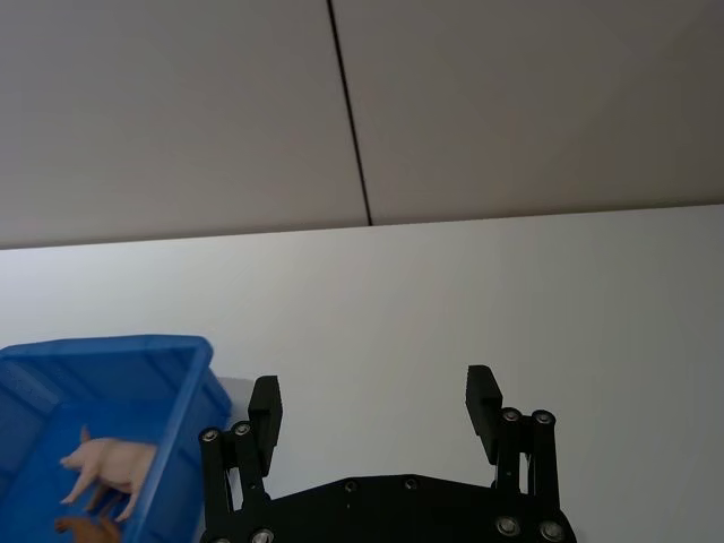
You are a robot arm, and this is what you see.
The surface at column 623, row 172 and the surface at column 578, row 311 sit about 0.15 m from each other.
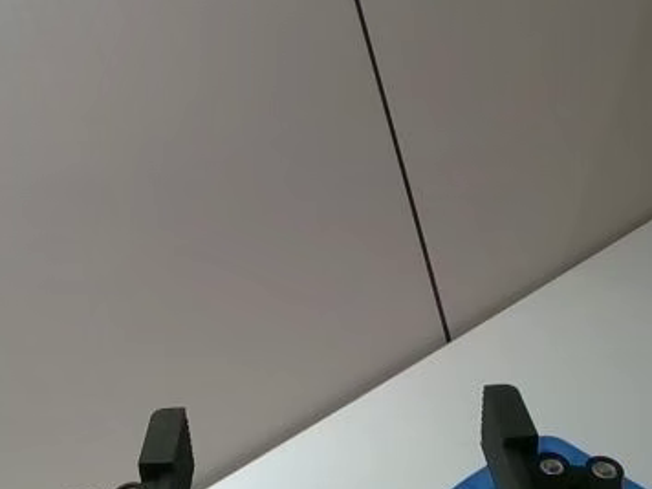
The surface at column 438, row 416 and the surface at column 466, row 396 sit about 0.03 m from each other.
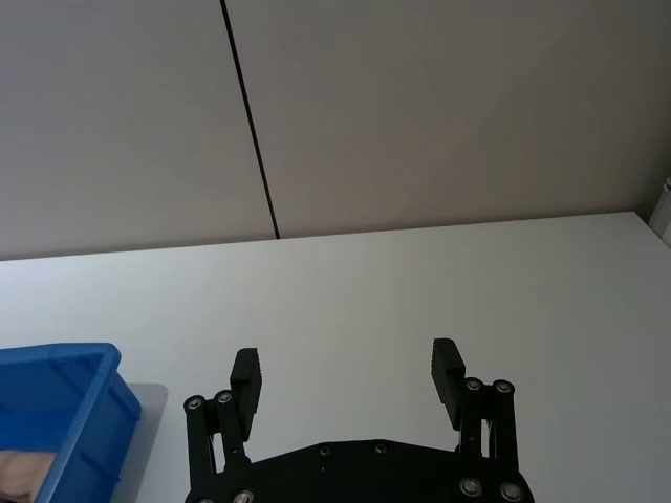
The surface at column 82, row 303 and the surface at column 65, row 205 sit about 0.12 m from each other.
